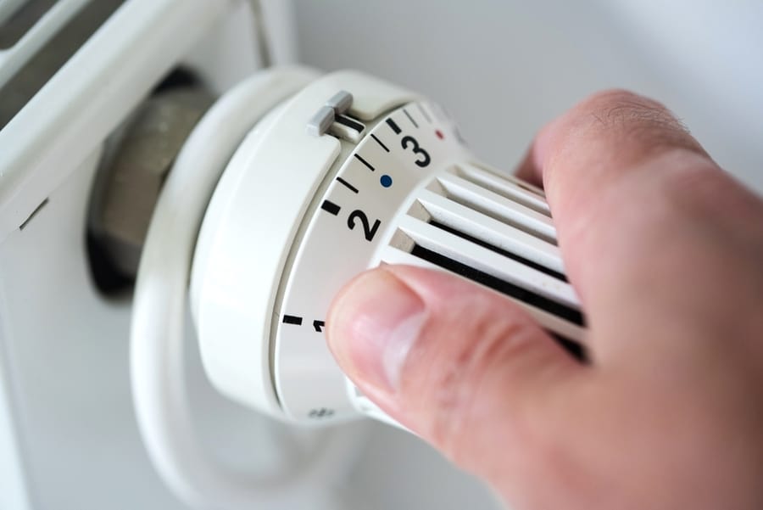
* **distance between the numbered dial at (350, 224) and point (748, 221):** 6 cm
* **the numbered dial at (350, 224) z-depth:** 18 cm
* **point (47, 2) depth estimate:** 20 cm
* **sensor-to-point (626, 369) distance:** 14 cm
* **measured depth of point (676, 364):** 14 cm
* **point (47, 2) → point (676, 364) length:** 12 cm
